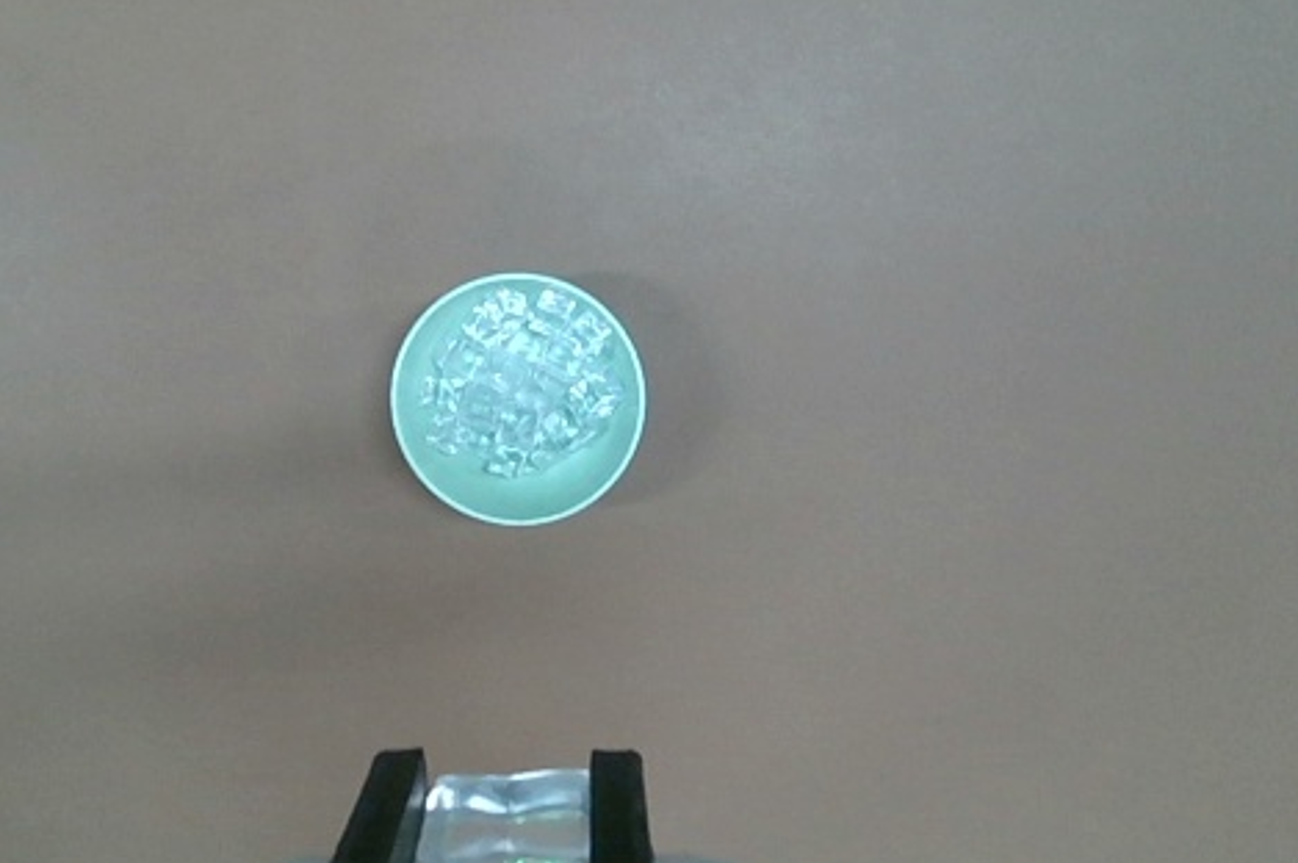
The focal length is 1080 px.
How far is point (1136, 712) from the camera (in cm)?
63.7
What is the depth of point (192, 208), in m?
0.602
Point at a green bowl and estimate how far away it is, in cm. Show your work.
Position in the image: (529, 499)
Edges: (391, 399), (643, 399)
Apparent span = 643 − 391 = 252 px
Actual span ≈ 13.5 cm
Depth = focal length × actual span / apparent span = 1080 × 13.5 / 252 = 57.9 cm
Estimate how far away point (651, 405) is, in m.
0.613
